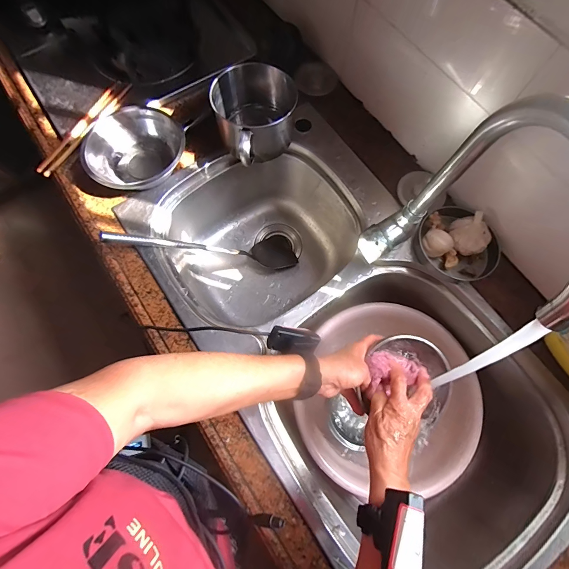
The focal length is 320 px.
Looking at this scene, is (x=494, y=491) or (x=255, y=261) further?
(x=255, y=261)

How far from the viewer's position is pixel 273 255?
2.386ft

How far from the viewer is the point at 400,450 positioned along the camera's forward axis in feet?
1.239

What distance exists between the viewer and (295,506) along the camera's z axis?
42.5cm

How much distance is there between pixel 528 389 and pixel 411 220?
0.326m

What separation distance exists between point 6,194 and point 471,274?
1.634 m

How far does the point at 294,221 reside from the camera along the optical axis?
0.728m

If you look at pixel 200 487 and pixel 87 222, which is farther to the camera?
pixel 87 222

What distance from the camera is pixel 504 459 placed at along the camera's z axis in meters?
0.505

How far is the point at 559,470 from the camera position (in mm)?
451

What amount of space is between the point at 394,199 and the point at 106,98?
0.559 meters

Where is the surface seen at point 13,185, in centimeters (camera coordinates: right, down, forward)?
(-107.3, -39.2, 126.6)

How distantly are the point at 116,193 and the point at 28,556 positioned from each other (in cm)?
52.5

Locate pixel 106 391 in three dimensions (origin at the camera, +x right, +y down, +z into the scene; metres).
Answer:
(-0.145, 0.087, 0.260)

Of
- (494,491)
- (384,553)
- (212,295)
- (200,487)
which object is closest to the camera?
(384,553)

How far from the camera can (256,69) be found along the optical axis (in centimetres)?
49.5

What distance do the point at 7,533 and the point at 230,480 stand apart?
0.307m

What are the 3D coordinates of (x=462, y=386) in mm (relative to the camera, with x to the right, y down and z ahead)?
(314, 180, 564)

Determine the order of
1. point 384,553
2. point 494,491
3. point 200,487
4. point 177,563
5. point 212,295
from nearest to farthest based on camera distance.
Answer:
1. point 177,563
2. point 384,553
3. point 200,487
4. point 494,491
5. point 212,295

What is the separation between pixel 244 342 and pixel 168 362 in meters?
0.189

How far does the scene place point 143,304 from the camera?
50.2 centimetres

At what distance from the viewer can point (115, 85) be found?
1.950ft

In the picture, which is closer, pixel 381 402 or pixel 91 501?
pixel 91 501
